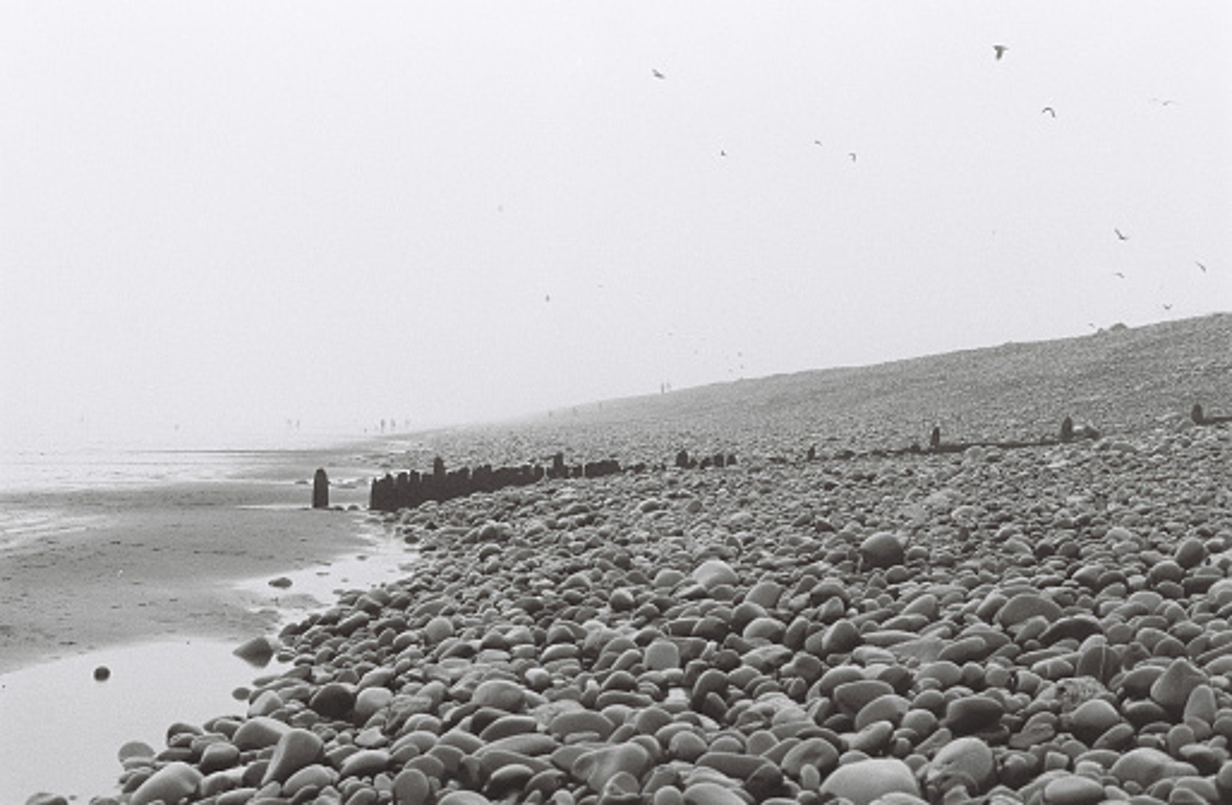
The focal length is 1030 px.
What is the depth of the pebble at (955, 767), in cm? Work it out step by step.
Edges: (925, 768), (995, 768)
Physical size ~ 27.1 cm
Size in the image = 995 - 925 = 70 px
Depth = focal length * physical size / size in the image = 1030 * 27.1 / 70 = 398.8 cm
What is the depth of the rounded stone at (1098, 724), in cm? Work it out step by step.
Edges: (1073, 734), (1112, 705)
Physical size ~ 19.9 cm
Size in the image = sqrt((1112 - 1073)**2 + (734 - 705)**2) = 49 px
Depth = focal length * physical size / size in the image = 1030 * 19.9 / 49 = 418.3 cm
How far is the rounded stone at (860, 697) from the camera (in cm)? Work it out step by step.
Edges: (838, 710), (887, 683)
Physical size ~ 25.5 cm
Size in the image = sqrt((887 - 838)**2 + (710 - 683)**2) = 56 px
Depth = focal length * physical size / size in the image = 1030 * 25.5 / 56 = 469.0 cm
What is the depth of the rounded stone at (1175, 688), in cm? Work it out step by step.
Edges: (1194, 664), (1158, 705)
Physical size ~ 22.7 cm
Size in the image = sqrt((1194 - 1158)**2 + (705 - 664)**2) = 55 px
Depth = focal length * physical size / size in the image = 1030 * 22.7 / 55 = 425.1 cm
